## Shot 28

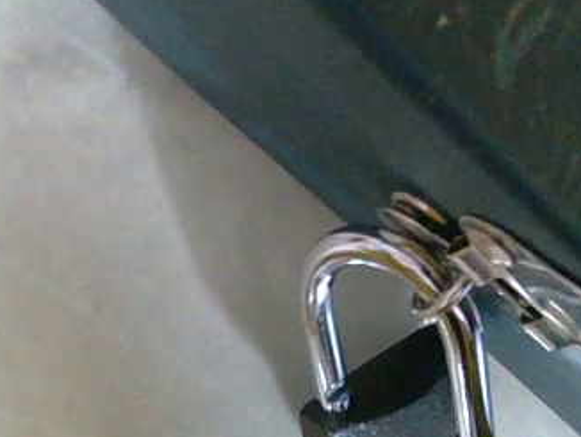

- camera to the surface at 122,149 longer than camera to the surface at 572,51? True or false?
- True.
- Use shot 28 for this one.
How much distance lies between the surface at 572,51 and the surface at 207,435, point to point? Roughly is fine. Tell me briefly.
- Looks like 4 in.
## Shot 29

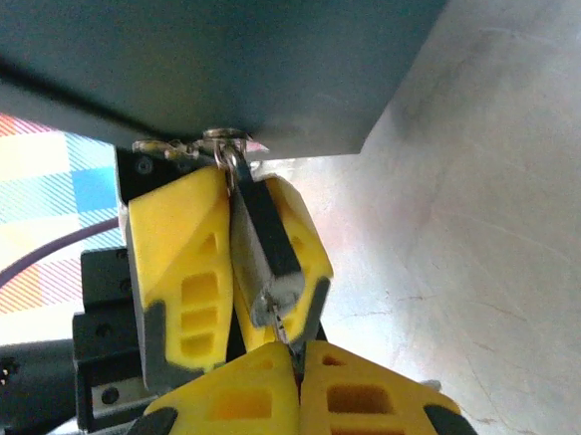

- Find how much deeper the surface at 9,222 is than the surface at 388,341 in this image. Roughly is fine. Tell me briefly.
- Around 22 in, I think.
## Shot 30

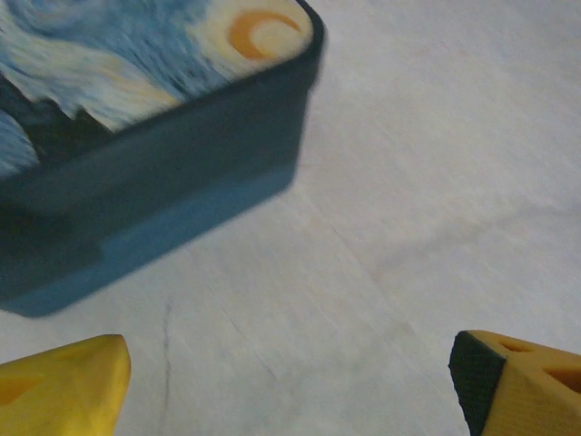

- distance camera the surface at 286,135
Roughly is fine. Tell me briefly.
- 5 in, roughly.
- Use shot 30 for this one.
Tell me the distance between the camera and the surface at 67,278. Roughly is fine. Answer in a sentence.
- I'd estimate 5 in.
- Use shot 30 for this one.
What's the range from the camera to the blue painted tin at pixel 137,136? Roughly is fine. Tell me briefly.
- Estimated at 3 in.
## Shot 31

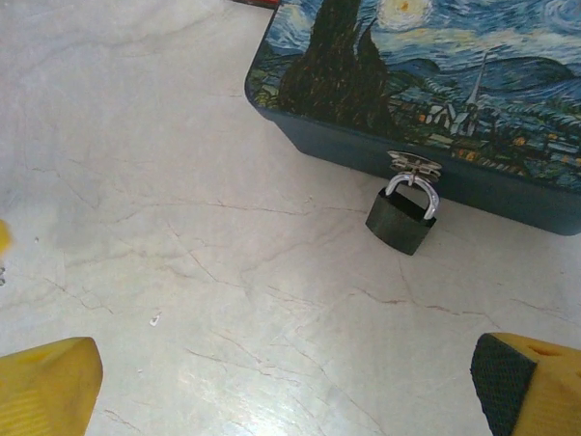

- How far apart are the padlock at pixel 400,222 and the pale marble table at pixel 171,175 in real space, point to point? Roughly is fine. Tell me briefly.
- About 7 in, straight-line.
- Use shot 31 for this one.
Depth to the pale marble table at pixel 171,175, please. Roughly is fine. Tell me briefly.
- Around 11 in.
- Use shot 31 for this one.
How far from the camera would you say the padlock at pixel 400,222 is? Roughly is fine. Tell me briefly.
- Looks like 8 in.
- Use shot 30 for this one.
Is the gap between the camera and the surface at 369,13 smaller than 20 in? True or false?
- True.
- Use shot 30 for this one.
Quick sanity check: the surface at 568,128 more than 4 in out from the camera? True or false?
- True.
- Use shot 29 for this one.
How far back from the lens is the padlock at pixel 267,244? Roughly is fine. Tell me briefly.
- Estimated at 3 in.
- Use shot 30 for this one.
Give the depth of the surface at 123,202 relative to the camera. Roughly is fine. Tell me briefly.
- Looks like 4 in.
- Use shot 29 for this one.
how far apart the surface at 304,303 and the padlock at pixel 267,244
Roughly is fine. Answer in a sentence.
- They're about 2 in apart.
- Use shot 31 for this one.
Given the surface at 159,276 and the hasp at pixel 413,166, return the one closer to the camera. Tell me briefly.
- Going with the hasp at pixel 413,166.
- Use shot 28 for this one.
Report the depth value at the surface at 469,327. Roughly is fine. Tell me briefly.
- Depth: 4 in.
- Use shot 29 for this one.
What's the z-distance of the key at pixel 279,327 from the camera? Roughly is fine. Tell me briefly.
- Approximately 4 in.
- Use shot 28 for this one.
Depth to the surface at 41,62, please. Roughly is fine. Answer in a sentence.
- It's 4 in away.
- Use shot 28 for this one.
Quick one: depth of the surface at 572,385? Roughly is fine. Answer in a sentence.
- That's 4 in.
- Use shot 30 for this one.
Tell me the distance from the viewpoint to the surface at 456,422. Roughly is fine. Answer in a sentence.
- It's 5 in away.
